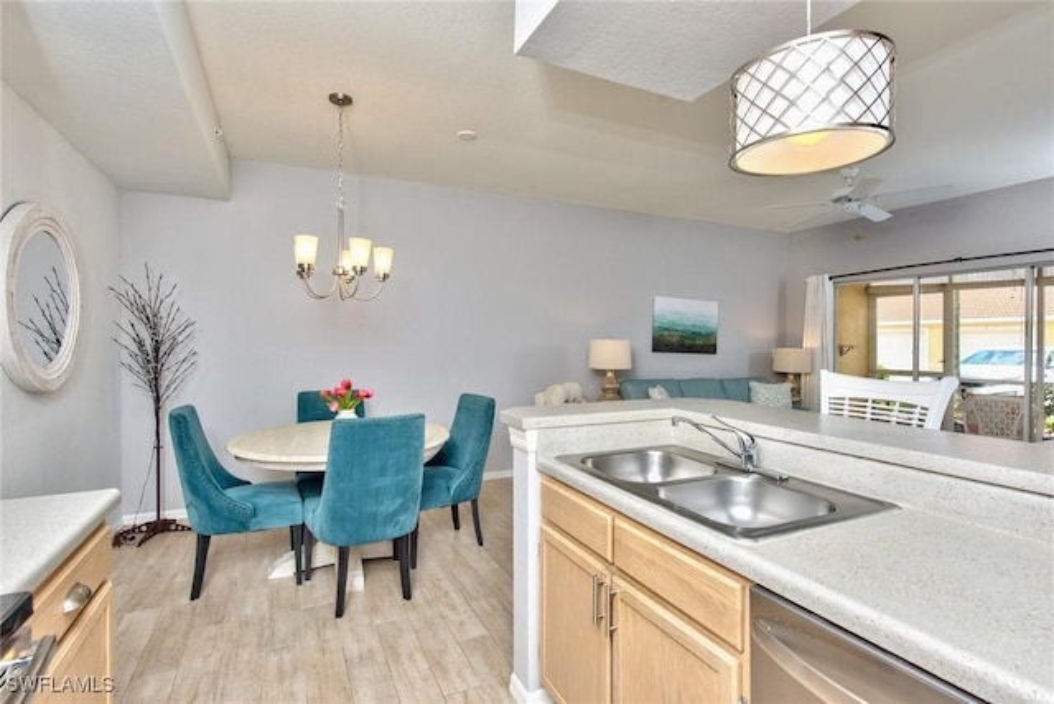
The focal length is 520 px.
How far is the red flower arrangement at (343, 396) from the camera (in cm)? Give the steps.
Opposite edges: (330, 411), (371, 390)
True size ≈ 27.1 cm
Size in pixels = √((371 − 330)² + (411 − 390)²) = 46 px
Depth = focal length × true size ÷ size in pixels = 520 × 27.1 ÷ 46 = 306.3 cm
